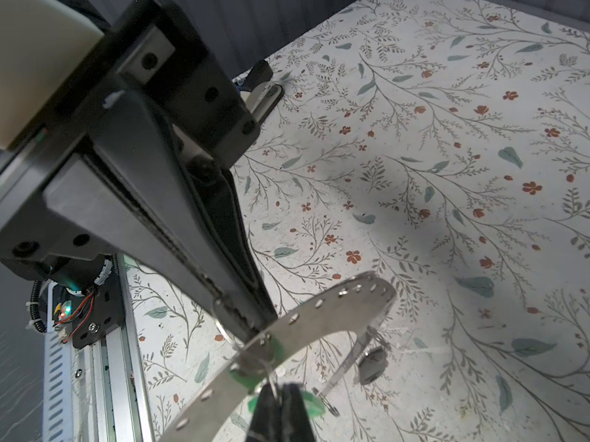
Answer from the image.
Work out how far point (7, 317) is from the camera's viewpoint.
Options: 68.7 centimetres | 104.6 centimetres | 45.0 centimetres | 159.5 centimetres
45.0 centimetres
Work out how far point (99, 115) is from the camera's viewpoint.
Options: 20.8 centimetres | 9.6 centimetres
9.6 centimetres
Work out how far point (506, 226) is from the camera's viewpoint.
Options: 33.3 centimetres | 16.4 centimetres
33.3 centimetres
Work out how far point (109, 417) is from the camera's viewpoint.
Options: 33.7 centimetres | 21.6 centimetres
33.7 centimetres
